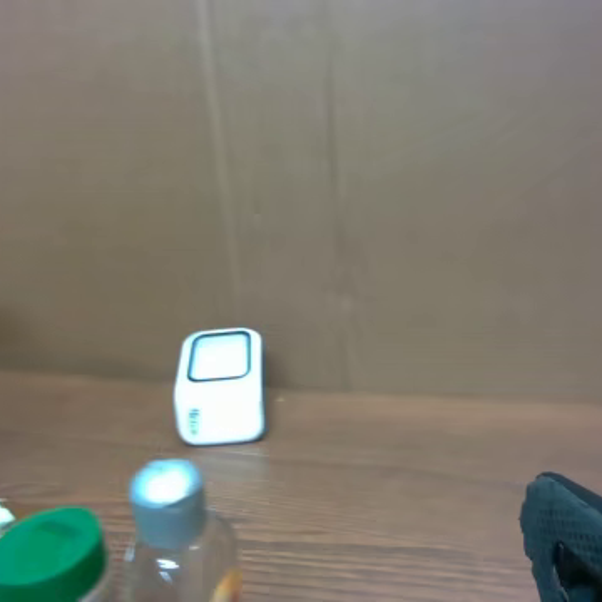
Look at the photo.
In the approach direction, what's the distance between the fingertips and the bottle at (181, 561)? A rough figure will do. 87 millimeters
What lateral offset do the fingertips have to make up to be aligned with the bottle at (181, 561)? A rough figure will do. 35 millimeters to the left
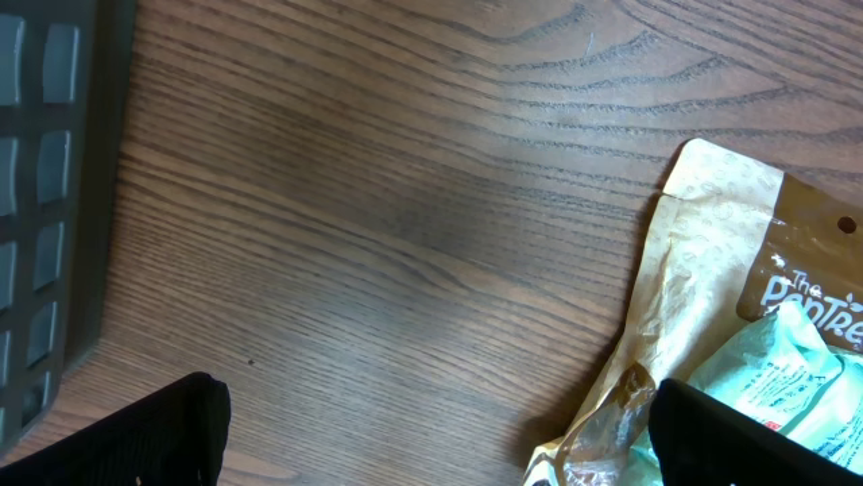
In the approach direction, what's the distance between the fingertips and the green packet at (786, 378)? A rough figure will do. 50 millimeters
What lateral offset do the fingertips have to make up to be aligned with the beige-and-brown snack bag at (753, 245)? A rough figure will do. 138 millimeters to the right
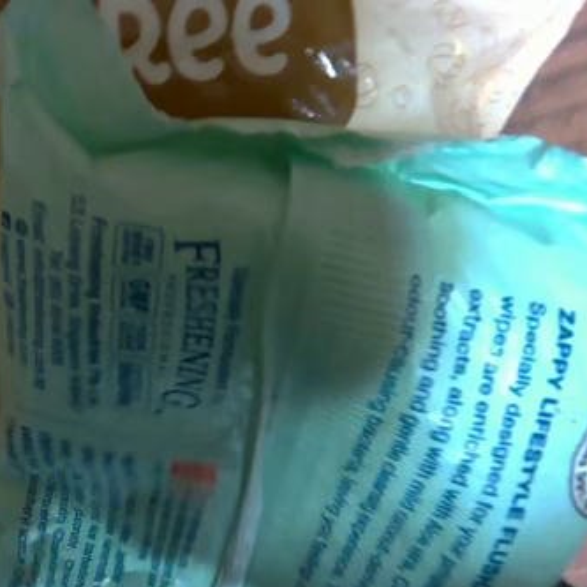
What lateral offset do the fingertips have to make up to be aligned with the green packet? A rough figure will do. 16 millimeters to the right
